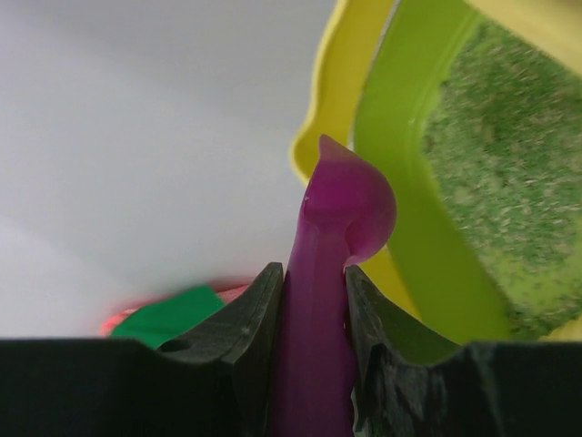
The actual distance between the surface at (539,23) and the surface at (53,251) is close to 755 mm.
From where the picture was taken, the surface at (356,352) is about 96 mm away.
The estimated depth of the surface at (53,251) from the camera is 696 mm.
